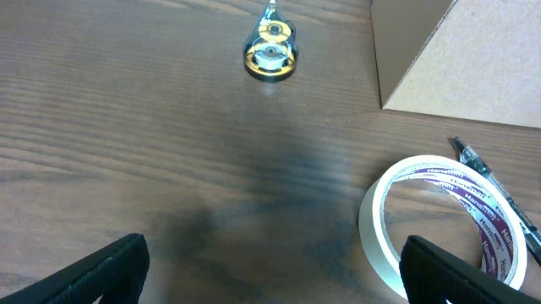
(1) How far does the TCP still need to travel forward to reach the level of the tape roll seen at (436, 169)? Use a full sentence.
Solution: Along the gripper's pointing direction, the tape roll seen at (436, 169) lies ahead of the fingertips by 88 millimetres.
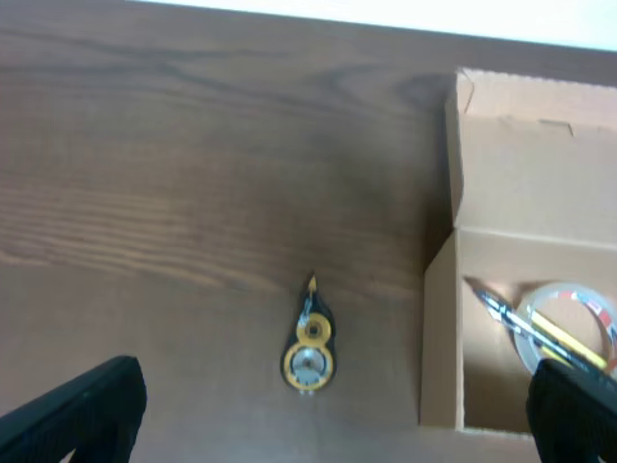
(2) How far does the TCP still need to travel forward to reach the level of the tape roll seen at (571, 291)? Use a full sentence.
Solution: Along the gripper's pointing direction, the tape roll seen at (571, 291) lies ahead of the fingertips by 234 millimetres.
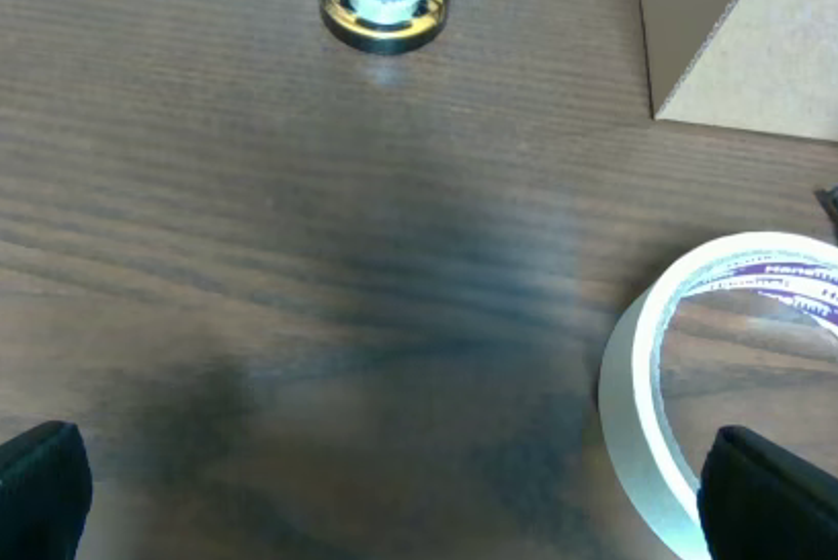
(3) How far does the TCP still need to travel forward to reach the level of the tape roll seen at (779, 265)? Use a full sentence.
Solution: Along the gripper's pointing direction, the tape roll seen at (779, 265) lies ahead of the fingertips by 88 millimetres.
